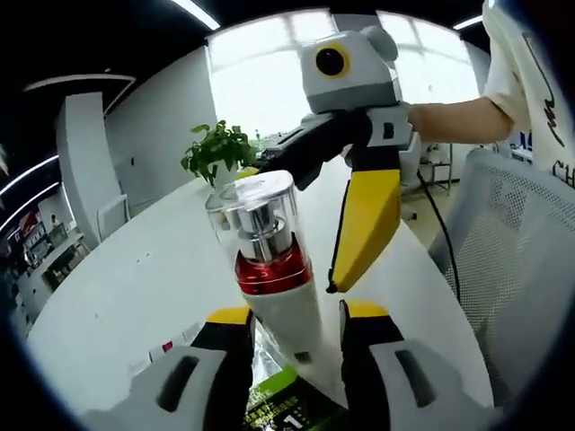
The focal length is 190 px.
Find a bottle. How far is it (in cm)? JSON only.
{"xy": [252, 213], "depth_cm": 6.8}
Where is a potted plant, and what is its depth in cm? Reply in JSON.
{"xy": [214, 157], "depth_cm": 78.5}
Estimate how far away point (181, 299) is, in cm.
24.0
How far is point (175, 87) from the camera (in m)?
1.883
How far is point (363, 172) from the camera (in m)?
0.100
